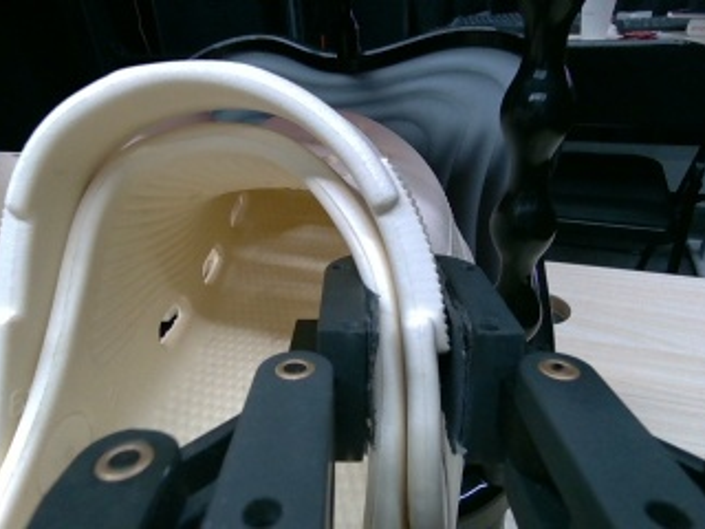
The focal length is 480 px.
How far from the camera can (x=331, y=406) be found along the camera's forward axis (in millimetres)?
64

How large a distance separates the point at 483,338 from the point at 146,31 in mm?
1541

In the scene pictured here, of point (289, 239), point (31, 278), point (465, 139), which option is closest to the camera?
point (31, 278)

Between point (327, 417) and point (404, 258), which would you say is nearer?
point (327, 417)

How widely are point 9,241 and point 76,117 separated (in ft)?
0.099

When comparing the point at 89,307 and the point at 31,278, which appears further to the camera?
the point at 89,307

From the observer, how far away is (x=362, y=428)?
0.078 meters

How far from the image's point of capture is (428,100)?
0.305 meters

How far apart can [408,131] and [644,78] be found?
0.818 metres

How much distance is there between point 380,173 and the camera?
0.287 ft

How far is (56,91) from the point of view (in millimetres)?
1249

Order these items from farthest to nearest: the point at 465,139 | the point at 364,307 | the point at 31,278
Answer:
the point at 465,139 → the point at 31,278 → the point at 364,307

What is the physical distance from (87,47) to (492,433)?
151.1cm

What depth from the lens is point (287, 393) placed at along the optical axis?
0.065 m

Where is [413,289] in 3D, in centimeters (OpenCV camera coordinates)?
(1.1, 0.5, 8.6)

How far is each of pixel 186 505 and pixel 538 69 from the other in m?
0.104

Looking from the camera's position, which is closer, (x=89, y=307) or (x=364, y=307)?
(x=364, y=307)

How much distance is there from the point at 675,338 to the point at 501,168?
234 mm

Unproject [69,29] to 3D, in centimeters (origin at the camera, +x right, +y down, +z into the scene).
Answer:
(-72.5, -60.2, 122.6)

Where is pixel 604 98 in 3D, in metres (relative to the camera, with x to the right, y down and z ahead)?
(0.501, -0.330, 0.938)

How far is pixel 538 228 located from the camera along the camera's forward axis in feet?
0.390

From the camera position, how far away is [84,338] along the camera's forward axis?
0.411ft

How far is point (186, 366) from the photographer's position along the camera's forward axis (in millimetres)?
179
